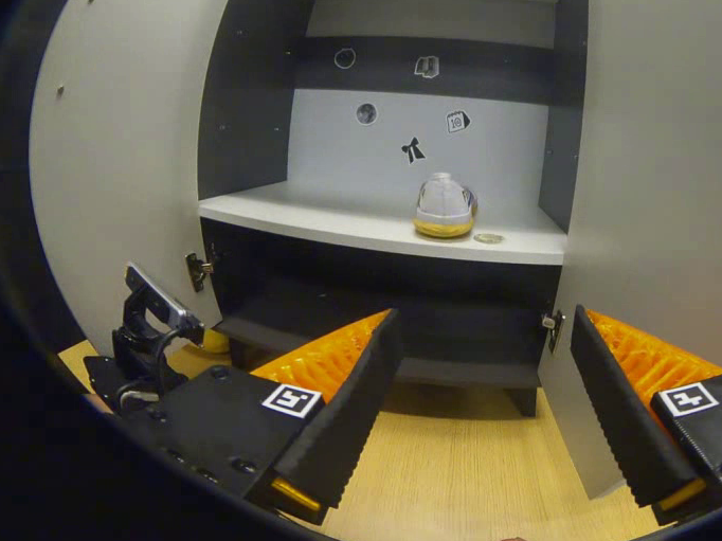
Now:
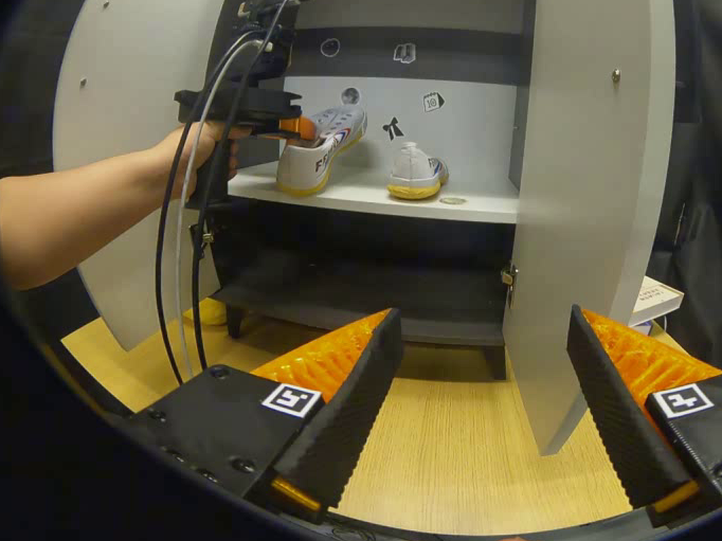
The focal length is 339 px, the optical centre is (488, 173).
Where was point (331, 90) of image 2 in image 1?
[345, 106]
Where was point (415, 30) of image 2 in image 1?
[439, 41]
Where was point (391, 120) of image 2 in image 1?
[410, 140]
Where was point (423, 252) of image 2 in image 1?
[445, 284]
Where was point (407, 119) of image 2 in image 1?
[429, 140]
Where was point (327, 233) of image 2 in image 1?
[339, 261]
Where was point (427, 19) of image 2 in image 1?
[452, 30]
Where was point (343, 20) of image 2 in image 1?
[360, 29]
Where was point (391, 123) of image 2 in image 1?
[410, 143]
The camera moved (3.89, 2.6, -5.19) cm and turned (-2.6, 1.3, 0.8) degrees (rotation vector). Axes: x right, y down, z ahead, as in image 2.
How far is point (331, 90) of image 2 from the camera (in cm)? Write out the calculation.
Same point in image 1: (345, 106)
Lens distortion: too large to triangulate
Depth by eye ≈ 61.1 cm
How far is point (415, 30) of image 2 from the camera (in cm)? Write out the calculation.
Same point in image 1: (439, 41)
Lens distortion: too large to triangulate
Depth by eye ≈ 60.2 cm
